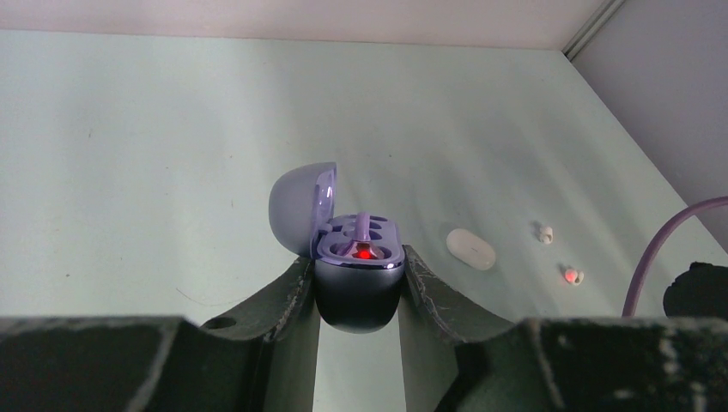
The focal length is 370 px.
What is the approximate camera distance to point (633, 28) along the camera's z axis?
786 mm

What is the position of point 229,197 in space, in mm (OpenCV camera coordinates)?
(-157, -10, 424)

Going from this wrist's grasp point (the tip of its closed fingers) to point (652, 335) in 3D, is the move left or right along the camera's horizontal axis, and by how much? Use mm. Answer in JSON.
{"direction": "right", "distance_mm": 28}

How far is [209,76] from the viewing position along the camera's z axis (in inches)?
19.92

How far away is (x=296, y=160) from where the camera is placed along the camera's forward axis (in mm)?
478

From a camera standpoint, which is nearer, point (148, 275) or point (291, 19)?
point (148, 275)

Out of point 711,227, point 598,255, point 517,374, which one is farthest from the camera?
point 711,227

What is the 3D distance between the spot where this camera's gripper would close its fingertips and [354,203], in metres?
0.323

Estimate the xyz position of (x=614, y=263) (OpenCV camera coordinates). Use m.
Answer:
(0.378, 0.088, 0.559)

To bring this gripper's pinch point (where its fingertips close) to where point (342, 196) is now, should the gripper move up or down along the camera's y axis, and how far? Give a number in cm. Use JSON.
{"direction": "up", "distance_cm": 3.2}

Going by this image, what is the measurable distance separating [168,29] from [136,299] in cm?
38.4

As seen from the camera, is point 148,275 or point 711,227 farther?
point 711,227

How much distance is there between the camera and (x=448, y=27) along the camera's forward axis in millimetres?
704

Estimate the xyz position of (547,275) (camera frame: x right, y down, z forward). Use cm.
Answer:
(24.9, 9.5, 50.8)

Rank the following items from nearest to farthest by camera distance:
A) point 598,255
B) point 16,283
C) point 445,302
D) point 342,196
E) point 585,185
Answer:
point 445,302
point 16,283
point 342,196
point 598,255
point 585,185

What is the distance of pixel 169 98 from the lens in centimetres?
46.8

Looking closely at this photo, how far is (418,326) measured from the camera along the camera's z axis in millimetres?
91

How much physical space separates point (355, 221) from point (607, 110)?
0.888 m

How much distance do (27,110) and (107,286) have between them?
0.763 ft

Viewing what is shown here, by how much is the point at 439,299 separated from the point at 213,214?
36.9 centimetres

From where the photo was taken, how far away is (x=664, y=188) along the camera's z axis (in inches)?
27.84

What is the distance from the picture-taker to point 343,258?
105 millimetres

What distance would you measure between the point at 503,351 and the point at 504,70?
0.811 metres

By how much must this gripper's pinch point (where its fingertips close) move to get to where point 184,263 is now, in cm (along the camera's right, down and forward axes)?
(-18.3, 3.9, 22.3)

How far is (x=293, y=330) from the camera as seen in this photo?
82 mm

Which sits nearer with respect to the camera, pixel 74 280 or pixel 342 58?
pixel 74 280

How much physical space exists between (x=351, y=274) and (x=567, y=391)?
75 millimetres
